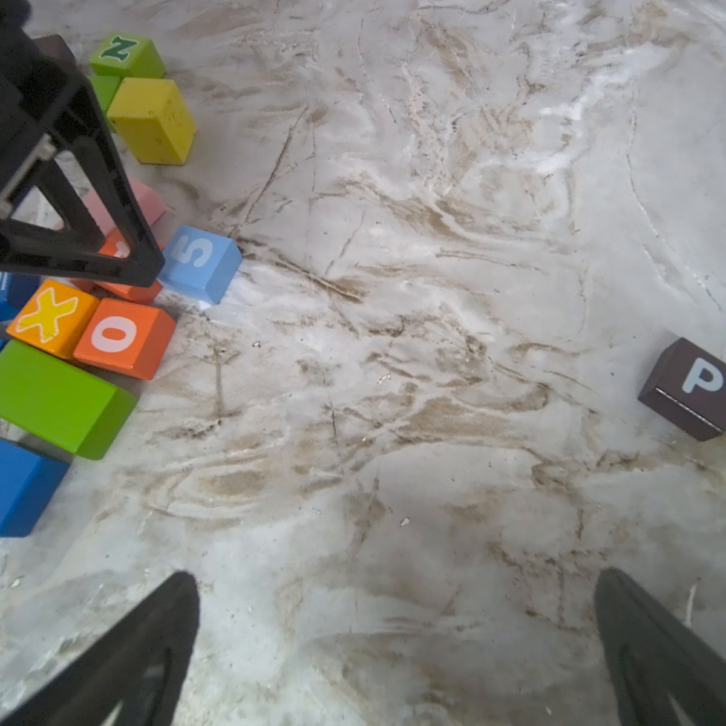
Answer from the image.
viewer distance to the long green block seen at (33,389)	173 mm.
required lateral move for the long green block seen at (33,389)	Left.
